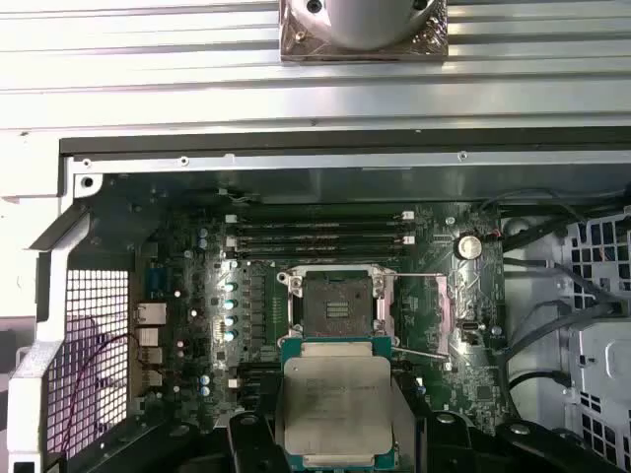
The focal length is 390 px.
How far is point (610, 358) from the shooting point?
0.247 m

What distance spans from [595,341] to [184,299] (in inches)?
12.03

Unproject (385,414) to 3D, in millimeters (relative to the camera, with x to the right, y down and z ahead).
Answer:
(29, 70, 156)

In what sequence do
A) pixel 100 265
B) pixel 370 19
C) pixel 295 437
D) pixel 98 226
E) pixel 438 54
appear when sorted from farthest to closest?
1. pixel 438 54
2. pixel 370 19
3. pixel 100 265
4. pixel 98 226
5. pixel 295 437

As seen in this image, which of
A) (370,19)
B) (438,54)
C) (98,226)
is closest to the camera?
(98,226)

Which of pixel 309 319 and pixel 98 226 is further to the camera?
pixel 309 319

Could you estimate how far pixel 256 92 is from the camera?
377 mm

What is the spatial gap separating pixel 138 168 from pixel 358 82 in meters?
0.251

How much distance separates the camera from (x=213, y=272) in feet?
1.111

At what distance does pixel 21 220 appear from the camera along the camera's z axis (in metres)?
0.198

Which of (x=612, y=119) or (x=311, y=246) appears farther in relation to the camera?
(x=612, y=119)

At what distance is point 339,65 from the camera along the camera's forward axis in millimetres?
376

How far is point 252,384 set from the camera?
1.063ft

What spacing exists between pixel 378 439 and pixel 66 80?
1.376ft

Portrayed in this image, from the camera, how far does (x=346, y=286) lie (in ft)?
1.092

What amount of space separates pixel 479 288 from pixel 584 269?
86 mm

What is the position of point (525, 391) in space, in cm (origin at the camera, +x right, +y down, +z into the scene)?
(18.6, 13.2, 33.8)

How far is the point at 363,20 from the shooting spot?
33.0 centimetres

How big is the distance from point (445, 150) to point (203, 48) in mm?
295

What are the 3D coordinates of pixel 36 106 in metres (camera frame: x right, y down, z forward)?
(-0.267, -0.130, 0.374)

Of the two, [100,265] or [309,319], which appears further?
[309,319]

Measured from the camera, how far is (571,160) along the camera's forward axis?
0.190 m

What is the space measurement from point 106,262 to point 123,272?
2.6 cm
